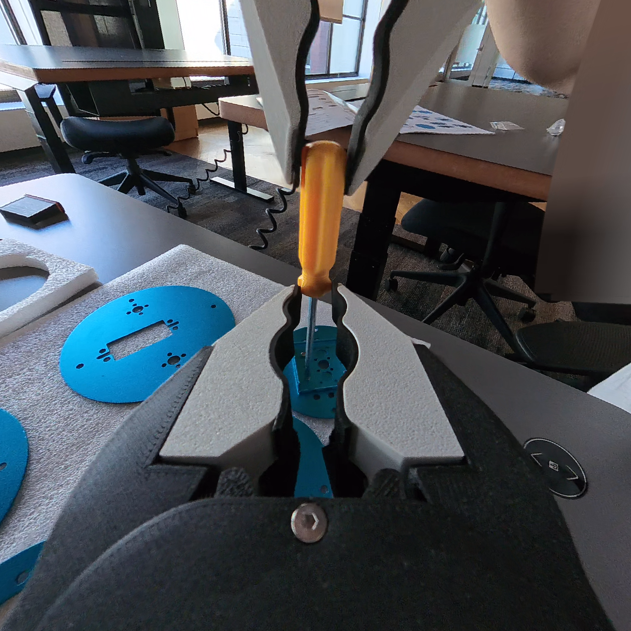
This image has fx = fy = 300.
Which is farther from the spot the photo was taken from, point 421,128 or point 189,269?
Point 421,128.

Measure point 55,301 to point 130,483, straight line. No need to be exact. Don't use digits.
Eleven inches.

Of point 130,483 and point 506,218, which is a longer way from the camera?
Point 506,218.

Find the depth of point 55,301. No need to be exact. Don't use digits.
Ten inches.

